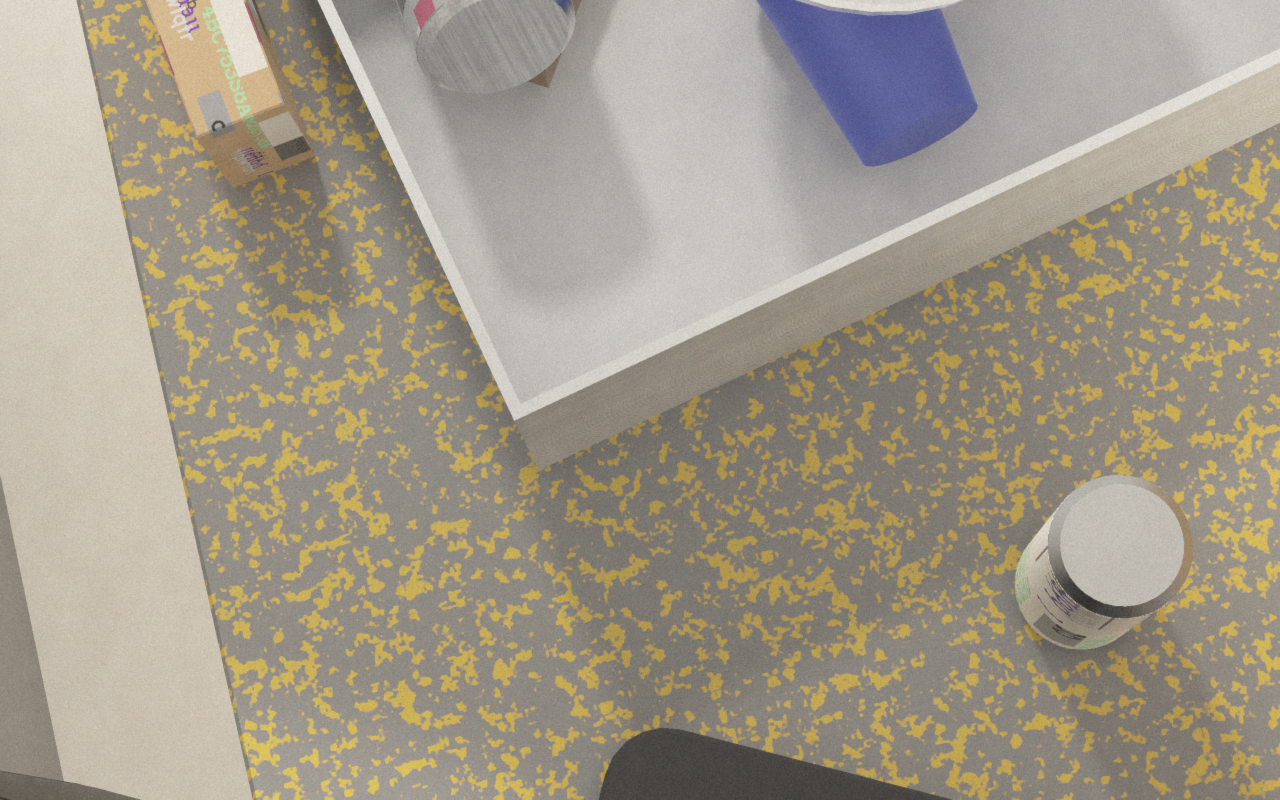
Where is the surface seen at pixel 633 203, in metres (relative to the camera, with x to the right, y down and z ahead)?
(-0.003, -0.084, 1.144)

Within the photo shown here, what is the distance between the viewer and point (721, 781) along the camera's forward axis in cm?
109.1

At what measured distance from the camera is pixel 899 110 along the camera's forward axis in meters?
1.081

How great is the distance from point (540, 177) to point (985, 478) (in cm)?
22.8

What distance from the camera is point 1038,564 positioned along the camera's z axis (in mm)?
1016

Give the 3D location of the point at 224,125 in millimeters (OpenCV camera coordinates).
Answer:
(-167, -110, 1079)

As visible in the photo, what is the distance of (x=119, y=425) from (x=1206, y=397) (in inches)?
35.66

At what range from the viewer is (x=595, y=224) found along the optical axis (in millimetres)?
1143

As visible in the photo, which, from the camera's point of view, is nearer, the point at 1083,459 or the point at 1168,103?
the point at 1168,103

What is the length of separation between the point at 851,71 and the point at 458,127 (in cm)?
17.7

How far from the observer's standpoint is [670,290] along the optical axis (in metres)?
1.136

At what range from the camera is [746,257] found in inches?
44.79

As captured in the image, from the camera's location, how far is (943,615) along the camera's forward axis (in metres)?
1.110

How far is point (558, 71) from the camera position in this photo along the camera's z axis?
3.792 feet

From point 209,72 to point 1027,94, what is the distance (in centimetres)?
34.5

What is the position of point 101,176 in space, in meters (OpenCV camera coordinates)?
(-0.370, -0.154, 1.843)

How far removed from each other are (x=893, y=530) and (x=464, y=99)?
26.1 centimetres

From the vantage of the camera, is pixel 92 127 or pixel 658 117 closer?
pixel 658 117

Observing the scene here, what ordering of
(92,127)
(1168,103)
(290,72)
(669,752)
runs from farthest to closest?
(92,127) > (290,72) > (669,752) > (1168,103)

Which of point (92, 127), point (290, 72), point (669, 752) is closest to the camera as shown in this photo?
point (669, 752)

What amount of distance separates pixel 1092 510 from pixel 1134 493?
0.017 meters

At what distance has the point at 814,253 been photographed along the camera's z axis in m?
1.137

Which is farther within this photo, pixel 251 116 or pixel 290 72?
pixel 290 72
